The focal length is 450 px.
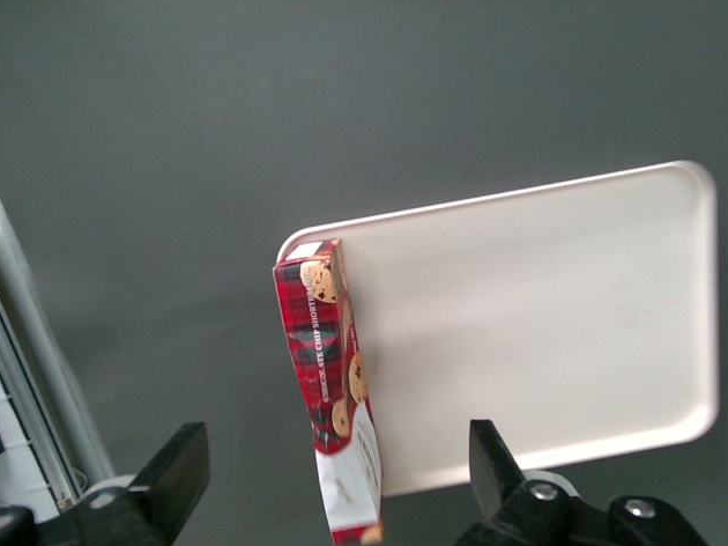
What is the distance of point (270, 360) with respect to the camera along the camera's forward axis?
35.3cm

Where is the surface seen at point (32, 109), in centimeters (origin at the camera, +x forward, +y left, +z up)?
(31.6, 23.2, 11.4)

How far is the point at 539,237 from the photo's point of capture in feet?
1.09

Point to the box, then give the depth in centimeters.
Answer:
(329, 399), 23.8 centimeters

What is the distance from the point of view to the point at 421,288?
339mm

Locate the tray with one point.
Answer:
(549, 332)

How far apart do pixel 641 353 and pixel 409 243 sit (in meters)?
0.21

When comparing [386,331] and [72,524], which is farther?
[386,331]

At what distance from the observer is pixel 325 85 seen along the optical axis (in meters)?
0.31

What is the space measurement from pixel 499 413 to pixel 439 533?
125 mm

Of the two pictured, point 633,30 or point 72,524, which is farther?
point 633,30

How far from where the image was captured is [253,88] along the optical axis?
31.4 cm

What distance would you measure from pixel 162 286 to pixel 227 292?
0.05m

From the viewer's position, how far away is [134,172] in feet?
1.06

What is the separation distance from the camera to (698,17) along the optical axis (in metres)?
0.31

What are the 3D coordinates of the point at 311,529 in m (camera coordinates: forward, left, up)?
(0.386, 0.046, -0.223)

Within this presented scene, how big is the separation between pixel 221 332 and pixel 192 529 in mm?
183

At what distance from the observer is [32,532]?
99 mm
